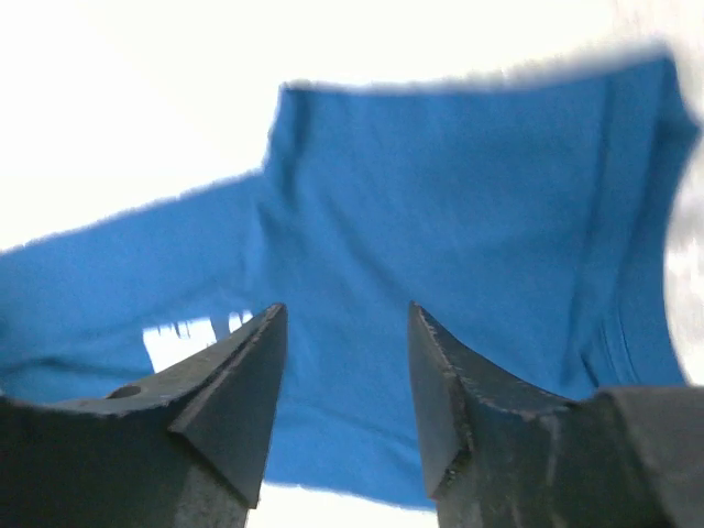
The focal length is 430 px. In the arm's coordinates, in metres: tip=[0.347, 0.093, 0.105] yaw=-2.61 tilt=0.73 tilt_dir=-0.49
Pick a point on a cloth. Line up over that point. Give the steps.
Cloth: pixel (439, 209)
Spot straight below the gripper: (426, 255)
Offset right in the picture ≈ 0.007 m
Offset up in the picture ≈ 0.025 m
Picture right, in the arm's axes = (cos(yaw), sin(yaw)) = (cos(-2.61), sin(-2.61)) = (-0.862, -0.507)
Picture up, in the arm's axes = (-sin(yaw), cos(yaw)) = (0.507, -0.862)
Move = offset right × picture right + offset up × picture up = 0.007 × (-0.862, -0.507) + 0.025 × (0.507, -0.862) = (0.007, -0.025) m
New position = tip + move = (0.347, 0.093) + (0.007, -0.025) = (0.354, 0.068) m
Distance to move = √(0.007² + (-0.025)²) = 0.026 m
Lined up before the move (within 0.02 m)? 0.026 ≥ 0.02, so no
